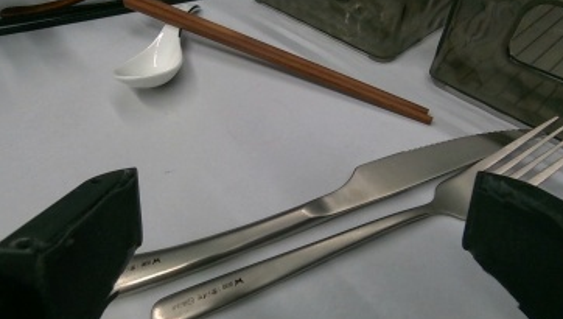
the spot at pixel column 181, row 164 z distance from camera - 18.3 centimeters
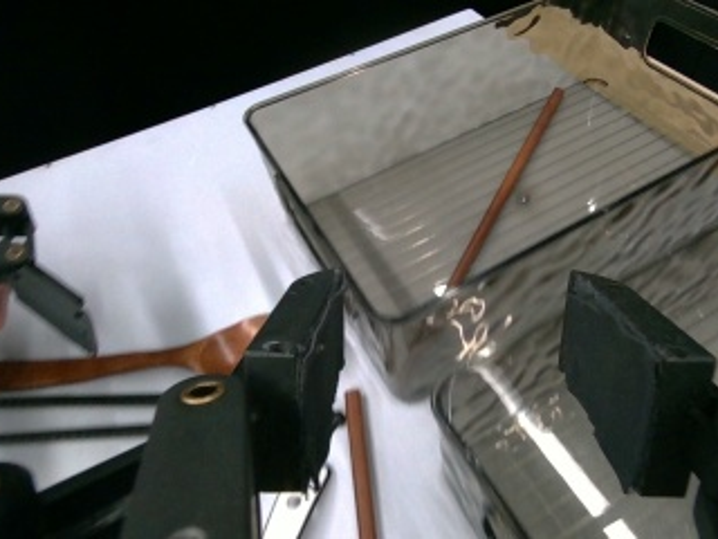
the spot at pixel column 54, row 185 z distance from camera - 37.7 centimeters
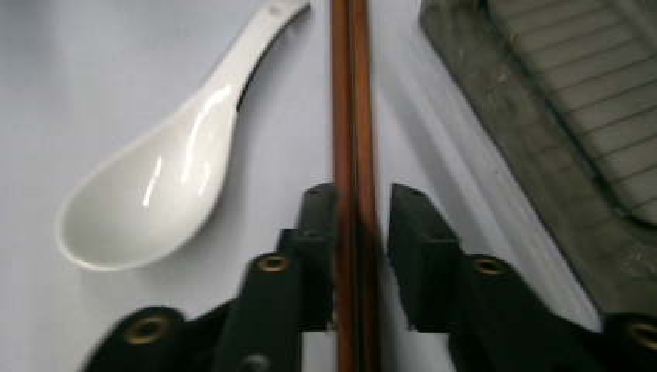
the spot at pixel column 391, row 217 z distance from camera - 8.9 centimeters
